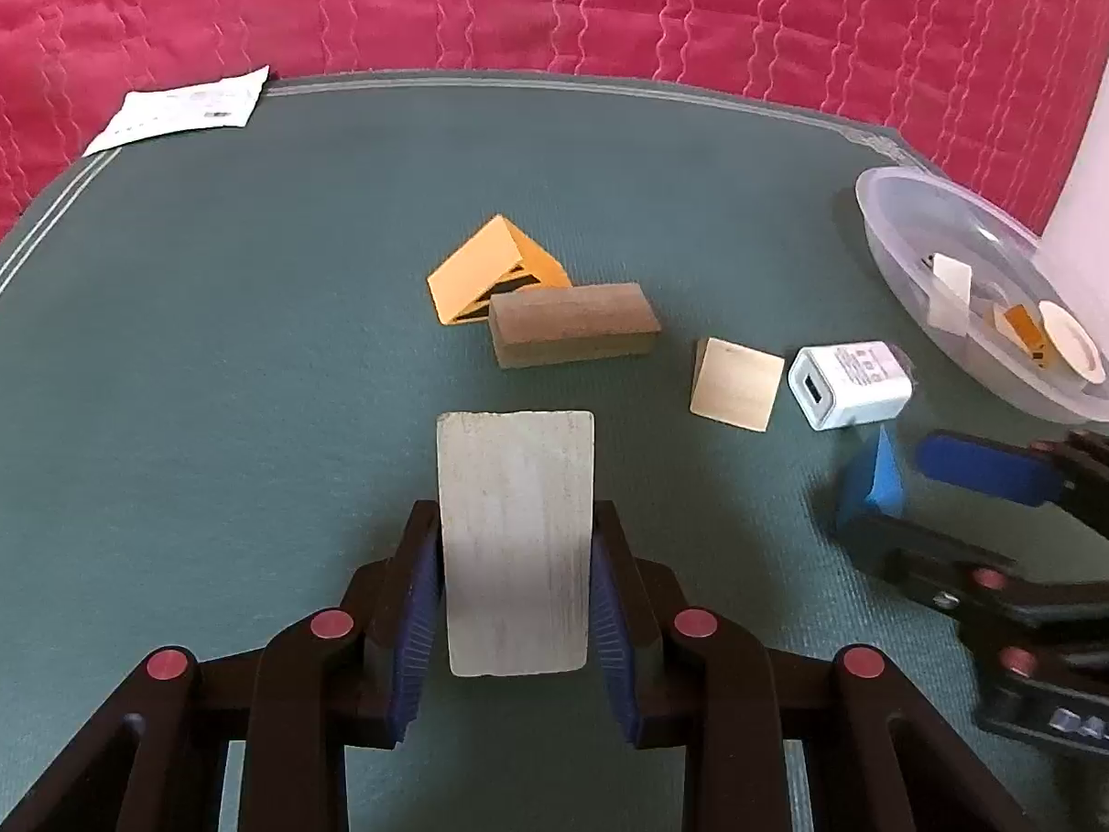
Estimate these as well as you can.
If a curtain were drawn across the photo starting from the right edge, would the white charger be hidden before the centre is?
Yes
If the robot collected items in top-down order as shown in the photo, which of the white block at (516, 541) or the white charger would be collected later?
The white block
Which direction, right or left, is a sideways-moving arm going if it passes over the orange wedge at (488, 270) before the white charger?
Right
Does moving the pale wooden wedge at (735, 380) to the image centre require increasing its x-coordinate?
No
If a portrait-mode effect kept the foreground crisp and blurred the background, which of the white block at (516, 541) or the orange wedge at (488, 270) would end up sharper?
The white block
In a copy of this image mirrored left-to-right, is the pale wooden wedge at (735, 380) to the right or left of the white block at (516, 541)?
Left
